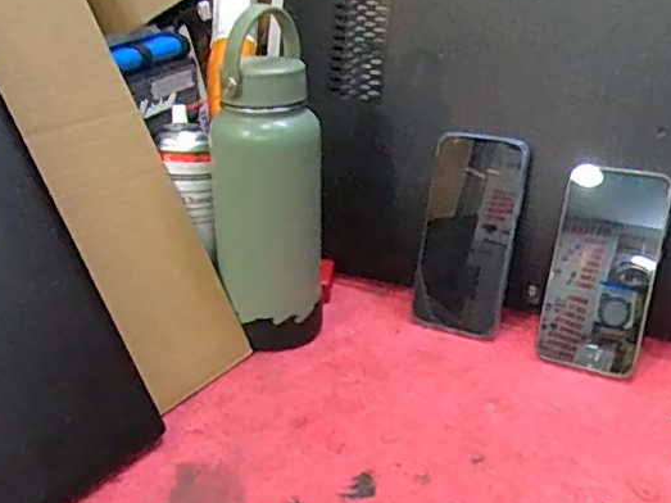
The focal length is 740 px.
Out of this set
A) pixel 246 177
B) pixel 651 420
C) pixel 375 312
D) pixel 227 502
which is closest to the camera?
pixel 227 502

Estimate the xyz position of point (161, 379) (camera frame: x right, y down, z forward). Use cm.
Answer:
(-13.1, 9.6, 54.9)

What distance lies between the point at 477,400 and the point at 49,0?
43.6cm

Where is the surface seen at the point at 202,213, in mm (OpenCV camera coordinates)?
(-110, -31, 605)

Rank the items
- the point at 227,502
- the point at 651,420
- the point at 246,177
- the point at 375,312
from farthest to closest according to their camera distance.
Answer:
the point at 375,312, the point at 246,177, the point at 651,420, the point at 227,502

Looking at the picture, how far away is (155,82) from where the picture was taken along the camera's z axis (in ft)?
2.111

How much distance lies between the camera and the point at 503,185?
61.8cm

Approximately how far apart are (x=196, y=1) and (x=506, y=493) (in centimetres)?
53.2

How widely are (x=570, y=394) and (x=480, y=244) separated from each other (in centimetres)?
14.6

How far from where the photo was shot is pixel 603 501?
45.2cm

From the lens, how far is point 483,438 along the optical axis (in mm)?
501

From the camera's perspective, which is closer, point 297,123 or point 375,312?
point 297,123

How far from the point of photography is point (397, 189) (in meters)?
0.704

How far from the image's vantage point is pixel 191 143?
617 mm

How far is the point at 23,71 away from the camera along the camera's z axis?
1.647 ft

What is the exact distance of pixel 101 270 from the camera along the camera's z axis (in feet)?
1.722

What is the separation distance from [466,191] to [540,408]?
0.629 ft

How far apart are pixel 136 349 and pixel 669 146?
43.7cm

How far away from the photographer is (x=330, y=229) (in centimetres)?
72.5

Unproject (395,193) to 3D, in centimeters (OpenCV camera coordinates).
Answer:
(5.8, -5.6, 70.5)

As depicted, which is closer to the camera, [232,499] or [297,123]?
[232,499]

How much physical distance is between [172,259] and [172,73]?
0.637ft
